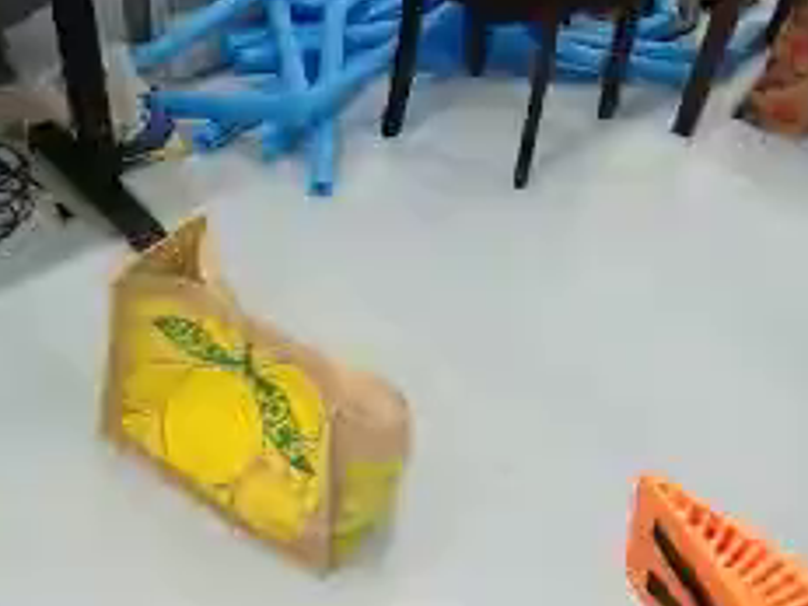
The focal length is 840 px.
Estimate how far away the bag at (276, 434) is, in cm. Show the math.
Physical size ~ 47.0 cm
Endpoints: (112, 288), (376, 524)
Size in the image = sqrt((376 - 112)**2 + (524 - 288)**2) = 354 px
Distance = focal length * physical size / size in the image = 840 * 47.0 / 354 = 111.5 cm
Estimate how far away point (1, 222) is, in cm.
175.3
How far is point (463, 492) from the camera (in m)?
1.236
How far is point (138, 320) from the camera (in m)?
1.157
